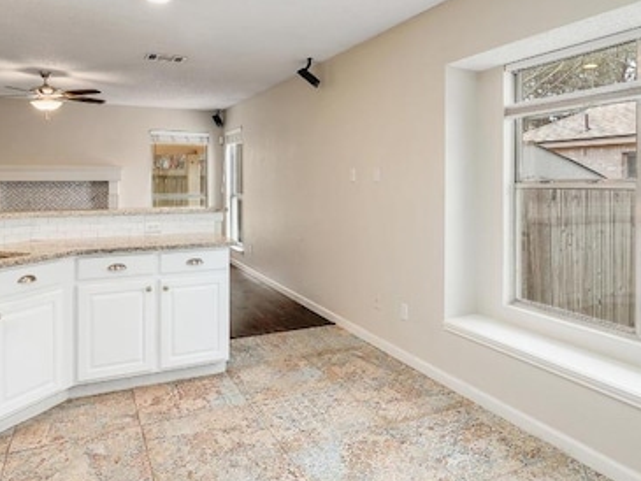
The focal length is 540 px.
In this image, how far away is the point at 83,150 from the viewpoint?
7677 mm

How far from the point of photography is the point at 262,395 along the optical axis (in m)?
3.37

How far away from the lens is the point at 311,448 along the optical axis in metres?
2.70

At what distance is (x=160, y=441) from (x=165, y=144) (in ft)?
20.2

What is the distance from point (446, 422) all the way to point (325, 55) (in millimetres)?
3232

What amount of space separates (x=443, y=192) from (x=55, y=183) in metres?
6.04

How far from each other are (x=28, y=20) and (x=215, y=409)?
117 inches

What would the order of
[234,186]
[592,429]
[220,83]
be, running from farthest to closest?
[234,186] > [220,83] > [592,429]

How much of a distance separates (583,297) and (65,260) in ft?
9.76

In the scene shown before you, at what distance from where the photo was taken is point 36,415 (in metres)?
3.12

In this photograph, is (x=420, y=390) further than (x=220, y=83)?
No

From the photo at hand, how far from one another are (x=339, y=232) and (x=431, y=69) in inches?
71.7

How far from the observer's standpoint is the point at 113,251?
3.34 metres

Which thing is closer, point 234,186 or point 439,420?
point 439,420

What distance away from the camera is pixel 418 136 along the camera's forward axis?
3621mm

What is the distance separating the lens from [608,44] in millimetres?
2648

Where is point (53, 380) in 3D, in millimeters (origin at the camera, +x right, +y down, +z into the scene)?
(-1527, 795, 3162)

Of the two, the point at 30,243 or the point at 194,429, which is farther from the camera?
the point at 30,243

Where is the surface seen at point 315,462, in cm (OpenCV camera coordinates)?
(-2, 104, 257)

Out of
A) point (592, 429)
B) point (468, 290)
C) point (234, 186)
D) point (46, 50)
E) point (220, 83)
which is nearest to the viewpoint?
point (592, 429)

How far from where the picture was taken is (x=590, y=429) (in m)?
2.49

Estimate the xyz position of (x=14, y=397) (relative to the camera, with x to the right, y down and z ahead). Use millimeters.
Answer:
(-1608, 823, 2917)

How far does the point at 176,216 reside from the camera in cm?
424
